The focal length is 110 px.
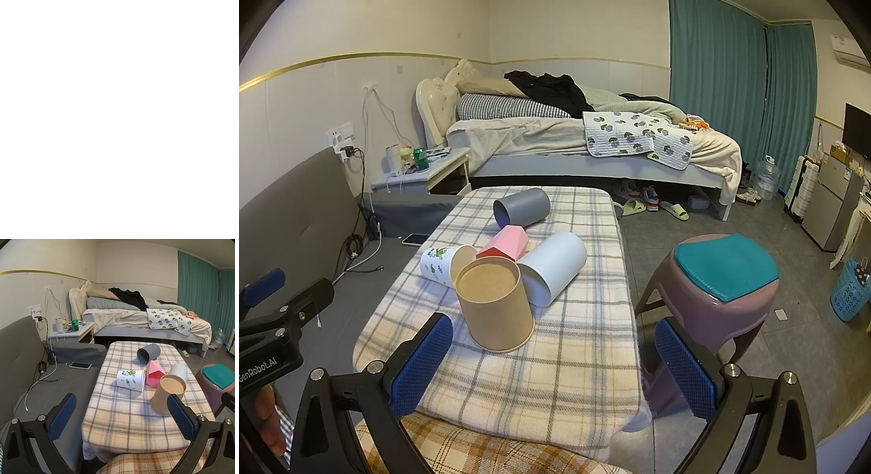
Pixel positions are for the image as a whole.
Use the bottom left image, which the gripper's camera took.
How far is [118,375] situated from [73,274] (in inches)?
67.75

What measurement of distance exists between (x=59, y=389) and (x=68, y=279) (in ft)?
4.706

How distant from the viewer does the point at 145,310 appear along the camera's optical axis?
4.708ft

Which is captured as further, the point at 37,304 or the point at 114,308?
the point at 114,308

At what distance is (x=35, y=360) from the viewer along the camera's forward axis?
0.656m

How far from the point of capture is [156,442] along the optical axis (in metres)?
0.188

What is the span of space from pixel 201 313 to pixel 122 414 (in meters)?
3.575

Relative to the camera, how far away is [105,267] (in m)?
2.149

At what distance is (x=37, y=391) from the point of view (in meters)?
0.554

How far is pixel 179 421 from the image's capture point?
6.9cm

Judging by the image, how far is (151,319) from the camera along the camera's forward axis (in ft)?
4.397

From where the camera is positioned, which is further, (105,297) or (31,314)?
(105,297)

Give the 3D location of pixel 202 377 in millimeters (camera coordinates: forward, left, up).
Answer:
(467, -458, -107)

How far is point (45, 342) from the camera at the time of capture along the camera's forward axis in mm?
780

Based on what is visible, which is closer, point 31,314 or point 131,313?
point 31,314

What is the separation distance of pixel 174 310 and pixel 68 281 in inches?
65.33

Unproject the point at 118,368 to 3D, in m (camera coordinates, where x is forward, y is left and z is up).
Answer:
(0.451, -0.004, -0.048)
